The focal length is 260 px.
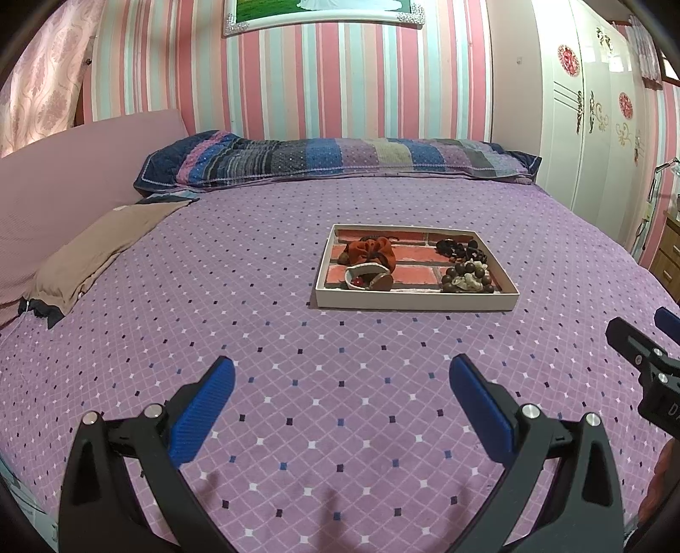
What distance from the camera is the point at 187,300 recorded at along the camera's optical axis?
1.372ft

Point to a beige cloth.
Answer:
(98, 250)

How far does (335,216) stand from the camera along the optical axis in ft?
2.312

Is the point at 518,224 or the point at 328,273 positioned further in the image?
the point at 518,224

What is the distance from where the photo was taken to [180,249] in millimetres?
594

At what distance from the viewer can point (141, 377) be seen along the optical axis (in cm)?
26.8

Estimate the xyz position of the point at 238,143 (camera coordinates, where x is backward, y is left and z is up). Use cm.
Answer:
(-139.0, 63.7, 84.5)

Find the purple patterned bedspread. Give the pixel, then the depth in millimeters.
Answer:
[298, 362], 314 millimeters

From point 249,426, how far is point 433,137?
1.941 meters

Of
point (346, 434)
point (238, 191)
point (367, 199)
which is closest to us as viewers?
point (346, 434)

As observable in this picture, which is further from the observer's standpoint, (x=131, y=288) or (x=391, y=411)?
(x=131, y=288)

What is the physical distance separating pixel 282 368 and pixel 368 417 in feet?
0.395

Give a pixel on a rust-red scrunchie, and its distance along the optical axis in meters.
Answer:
(374,251), 0.460 meters

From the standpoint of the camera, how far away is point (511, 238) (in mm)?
592

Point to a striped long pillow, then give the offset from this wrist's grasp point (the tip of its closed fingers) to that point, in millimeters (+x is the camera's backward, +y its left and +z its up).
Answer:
(340,159), offset (-973, 0, 578)

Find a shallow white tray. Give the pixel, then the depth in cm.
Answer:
(417, 301), 37.9 cm

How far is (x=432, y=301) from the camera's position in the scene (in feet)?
1.235

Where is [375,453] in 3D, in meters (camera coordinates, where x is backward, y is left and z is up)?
(-0.212, -0.033, -0.169)

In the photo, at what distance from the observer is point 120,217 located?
2.451 feet

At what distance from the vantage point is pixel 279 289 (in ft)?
1.462

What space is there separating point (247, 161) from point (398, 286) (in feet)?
3.428

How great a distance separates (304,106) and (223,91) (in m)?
0.617
